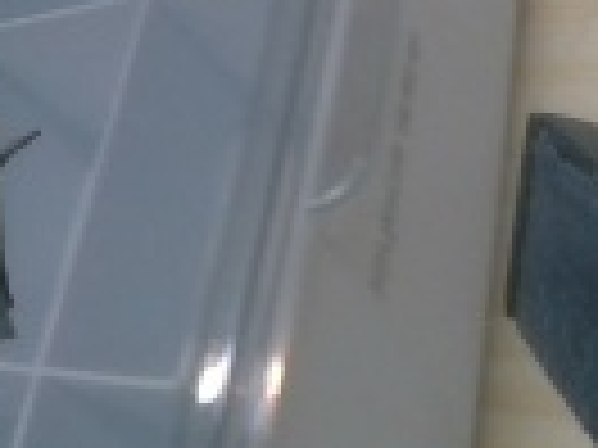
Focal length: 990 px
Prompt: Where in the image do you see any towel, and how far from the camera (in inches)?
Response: Not visible

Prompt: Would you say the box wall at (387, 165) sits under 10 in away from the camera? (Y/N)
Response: Y

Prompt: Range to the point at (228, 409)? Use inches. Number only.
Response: 4.7

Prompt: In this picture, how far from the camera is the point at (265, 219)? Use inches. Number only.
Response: 5.0

